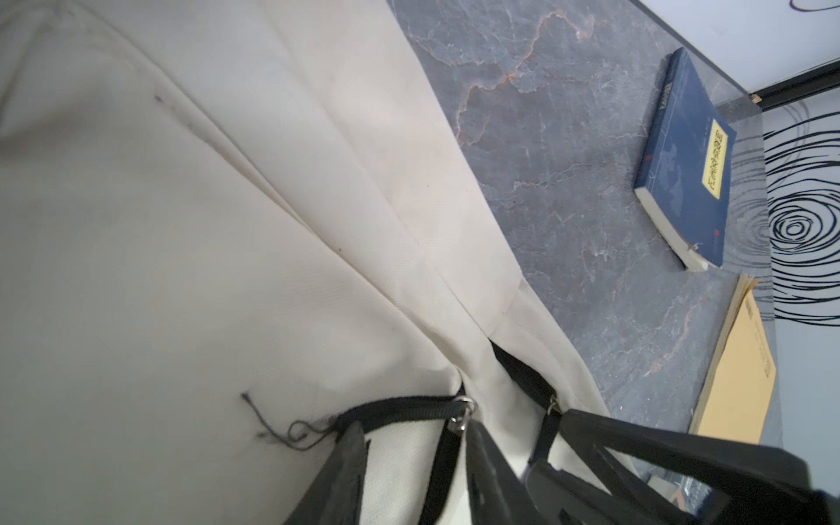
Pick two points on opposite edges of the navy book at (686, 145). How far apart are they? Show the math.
Actual size ≈ 19.5 cm
Edge pixels: (675, 252), (694, 68)
Size in the image = √((694 − 675)² + (252 − 68)²) = 185 px
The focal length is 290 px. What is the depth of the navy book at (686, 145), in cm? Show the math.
Depth = focal length × actual size / size in the image = 290 × 19.5 / 185 = 30.6 cm
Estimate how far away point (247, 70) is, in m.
0.084
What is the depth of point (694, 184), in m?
0.306
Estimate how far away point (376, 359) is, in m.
0.098
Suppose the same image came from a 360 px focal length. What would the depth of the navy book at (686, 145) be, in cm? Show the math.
Depth = focal length × actual size / size in the image = 360 × 19.5 / 185 = 37.9 cm
